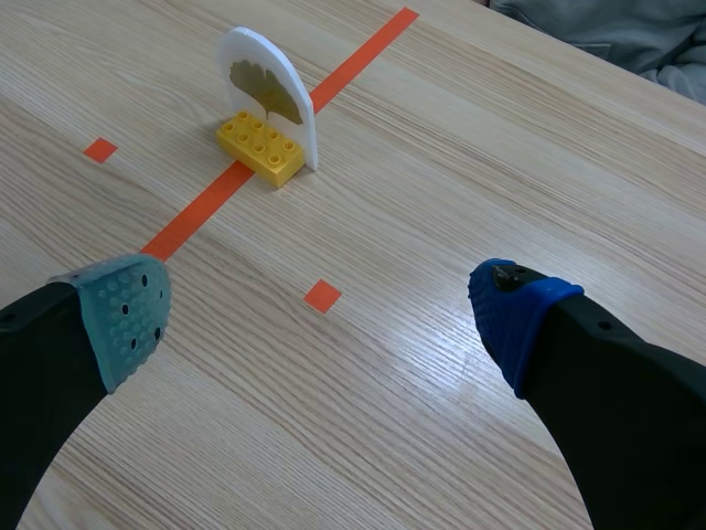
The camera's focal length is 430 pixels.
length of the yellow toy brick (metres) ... 0.066
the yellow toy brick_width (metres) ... 0.036
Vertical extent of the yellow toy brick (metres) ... 0.025
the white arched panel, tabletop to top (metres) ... 0.097
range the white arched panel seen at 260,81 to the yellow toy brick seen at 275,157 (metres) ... 0.055
